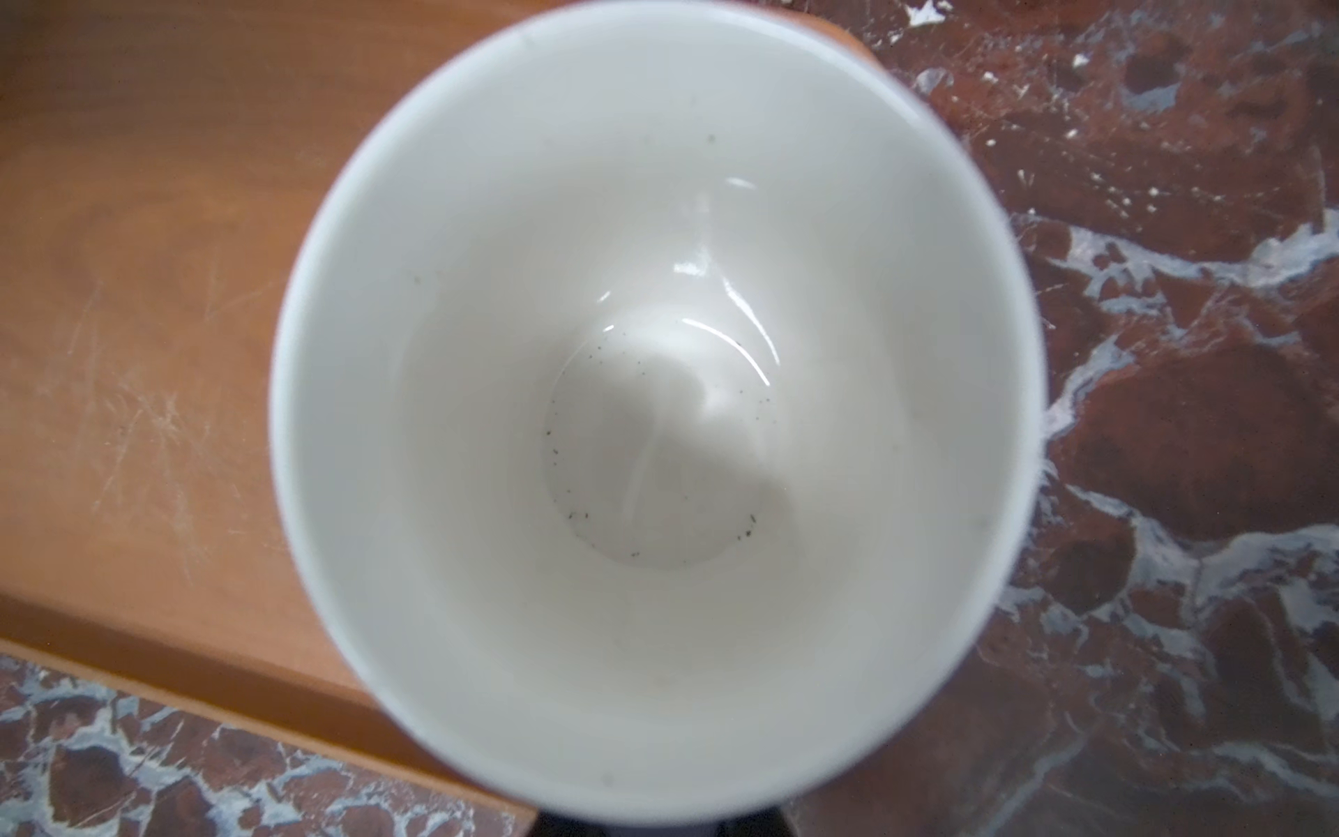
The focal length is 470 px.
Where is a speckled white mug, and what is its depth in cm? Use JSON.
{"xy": [657, 381], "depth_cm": 13.1}
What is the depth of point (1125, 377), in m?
0.142
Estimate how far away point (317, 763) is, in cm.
13.6
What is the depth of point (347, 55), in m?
0.160
